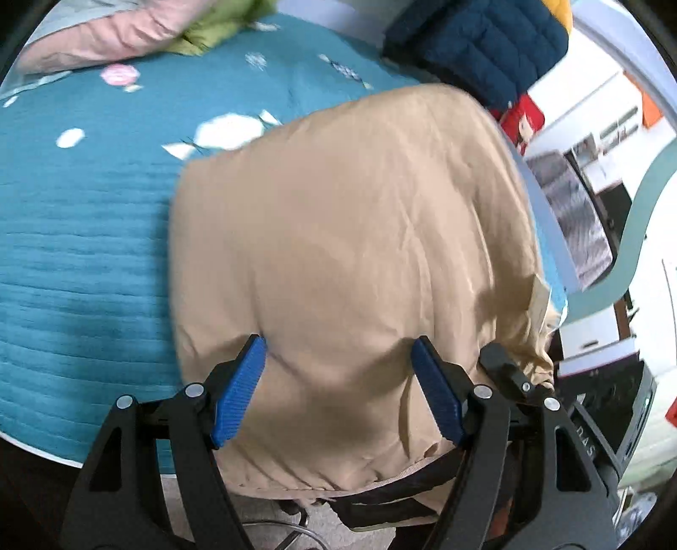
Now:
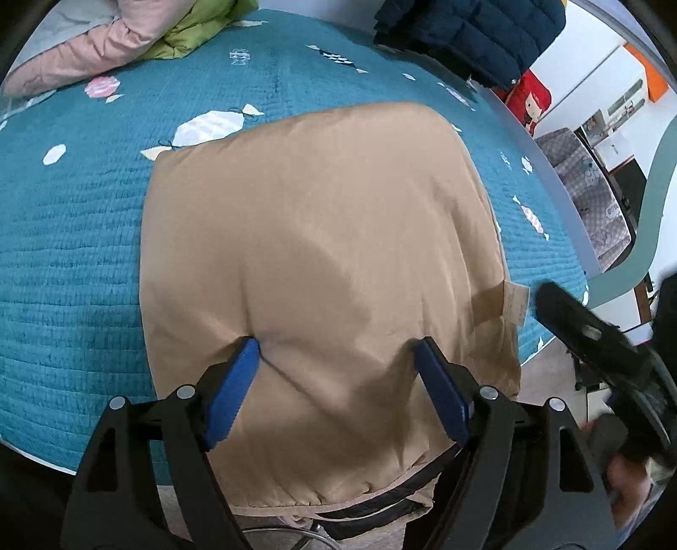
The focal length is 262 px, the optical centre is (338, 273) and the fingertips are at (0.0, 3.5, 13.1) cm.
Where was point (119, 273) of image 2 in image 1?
[142, 265]
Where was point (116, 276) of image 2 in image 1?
[139, 268]
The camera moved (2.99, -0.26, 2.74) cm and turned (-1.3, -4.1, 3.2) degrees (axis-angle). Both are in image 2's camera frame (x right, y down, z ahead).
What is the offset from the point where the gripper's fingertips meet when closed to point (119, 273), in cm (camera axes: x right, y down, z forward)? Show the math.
In image 1: (142, 265)
Lens distortion: too large to triangulate
Depth by eye ~ 16.5 cm
Right of the camera ~ -18.7 cm
Down from the camera ~ 0.0 cm
Offset = (right, down, depth) - fingertips = (-18.7, 0.0, 16.5) - (0.0, 3.5, 13.1) = (-18.7, -3.5, 3.4) cm
Would the fingertips close on that exact spot? no
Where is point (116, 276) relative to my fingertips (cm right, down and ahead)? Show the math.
In image 1: (139, 268)
Lens distortion: too large to triangulate
Depth by eye ~ 16.3 cm
Right of the camera ~ -19.0 cm
Down from the camera ~ 0.3 cm
Offset = (right, down, depth) - fingertips = (-19.0, 0.3, 16.3) - (0.0, 3.5, 13.1) = (-19.0, -3.2, 3.2) cm
Would the fingertips close on that exact spot? no
